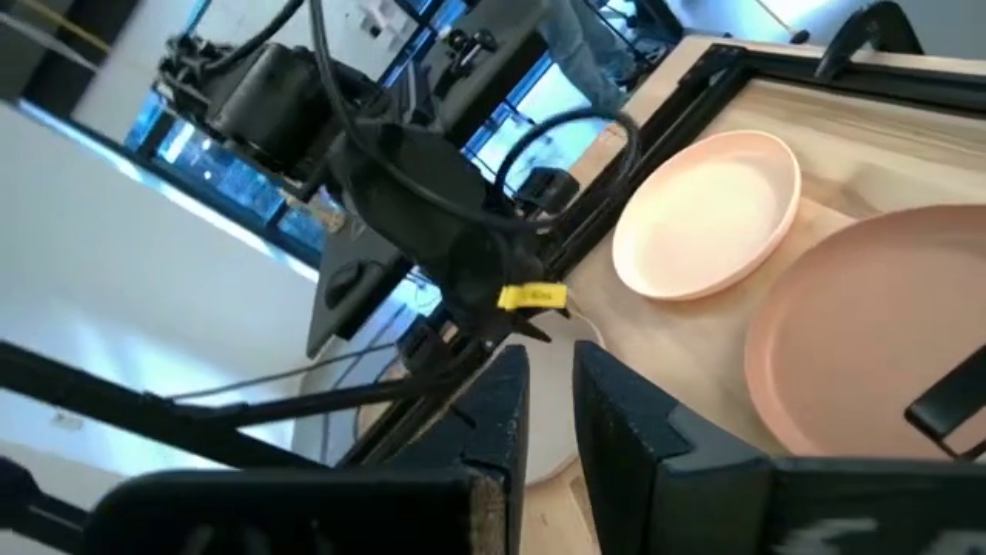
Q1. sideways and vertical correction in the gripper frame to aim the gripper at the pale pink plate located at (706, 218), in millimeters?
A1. Right by 185 millimetres, down by 59 millimetres.

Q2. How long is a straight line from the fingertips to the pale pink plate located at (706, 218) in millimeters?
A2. Approximately 422 millimetres.

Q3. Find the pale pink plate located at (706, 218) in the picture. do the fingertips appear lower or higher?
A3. Lower.

